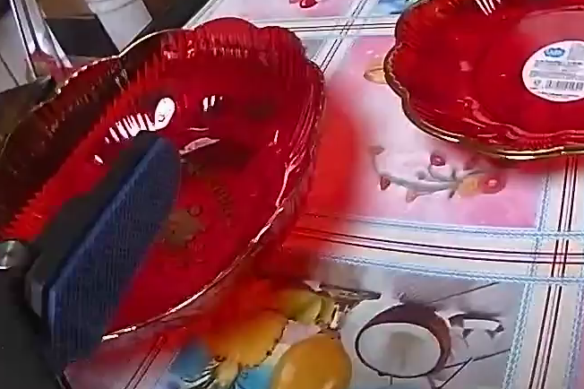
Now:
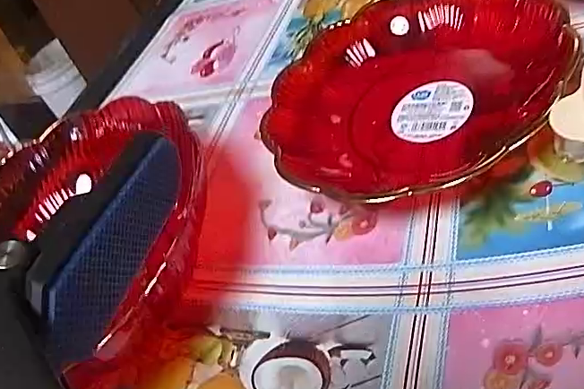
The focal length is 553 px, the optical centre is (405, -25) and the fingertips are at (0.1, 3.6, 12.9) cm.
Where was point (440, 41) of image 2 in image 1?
out of view
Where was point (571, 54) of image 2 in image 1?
out of view
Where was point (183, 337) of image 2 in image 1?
[273, 289]
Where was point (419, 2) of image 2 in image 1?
out of view
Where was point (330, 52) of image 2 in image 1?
out of view
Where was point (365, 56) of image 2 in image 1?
[495, 4]
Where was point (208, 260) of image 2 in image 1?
[309, 206]
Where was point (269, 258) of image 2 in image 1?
[381, 210]
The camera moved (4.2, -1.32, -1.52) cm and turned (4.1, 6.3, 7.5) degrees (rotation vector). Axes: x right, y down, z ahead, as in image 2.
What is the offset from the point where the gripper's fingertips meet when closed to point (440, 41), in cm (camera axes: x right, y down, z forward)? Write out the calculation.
In image 1: out of view, so can't triangulate
Depth by eye ~ 31.3 cm
Right of the camera = (x - centre x) * depth / focal length = (440 - 405) * 31.3 / 553 = 2.0 cm
Down from the camera = (y - centre y) * depth / focal length = (41 - (-25)) * 31.3 / 553 = 3.7 cm
Offset = (right, down, depth) - fingertips = (2.0, 3.7, 31.3) - (0.1, 3.6, 12.9) = (1.9, 0.1, 18.4) cm
Between the fingers? no
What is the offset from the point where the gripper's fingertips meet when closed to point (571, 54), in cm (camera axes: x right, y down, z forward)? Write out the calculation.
In image 1: out of view, so can't triangulate
Depth by eye ~ 23.5 cm
Right of the camera ~ 7.3 cm
Down from the camera ~ 3.5 cm
Offset = (right, down, depth) - fingertips = (7.3, 3.5, 23.5) - (0.1, 3.6, 12.9) = (7.2, -0.1, 10.6) cm
Between the fingers? no
